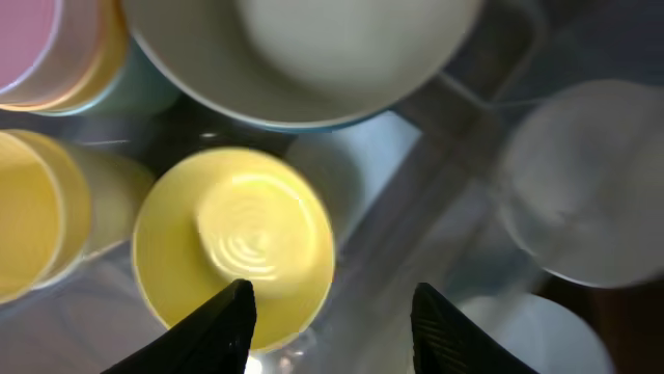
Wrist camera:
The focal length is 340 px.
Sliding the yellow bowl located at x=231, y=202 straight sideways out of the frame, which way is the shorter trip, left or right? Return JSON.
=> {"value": "left"}
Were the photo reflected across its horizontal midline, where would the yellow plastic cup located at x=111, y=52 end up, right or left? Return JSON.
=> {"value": "left"}
